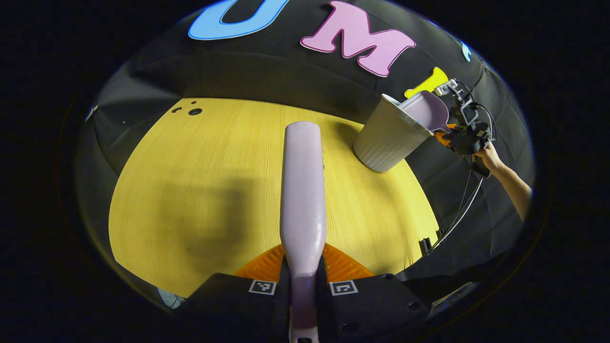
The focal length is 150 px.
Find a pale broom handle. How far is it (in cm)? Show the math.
Position in the image: (301, 190)
Opposite edges: (280, 232), (326, 232)
Apparent size = 326 − 280 = 46 px
Actual size ≈ 3.3 cm
Depth = focal length × actual size / apparent size = 150 × 3.3 / 46 = 10.8 cm
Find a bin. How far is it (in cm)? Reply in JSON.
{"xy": [386, 137], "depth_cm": 39.5}
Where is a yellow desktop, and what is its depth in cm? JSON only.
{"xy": [200, 190], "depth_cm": 26.8}
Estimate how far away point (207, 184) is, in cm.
28.2
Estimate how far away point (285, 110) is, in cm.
57.0
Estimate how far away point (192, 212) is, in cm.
23.3
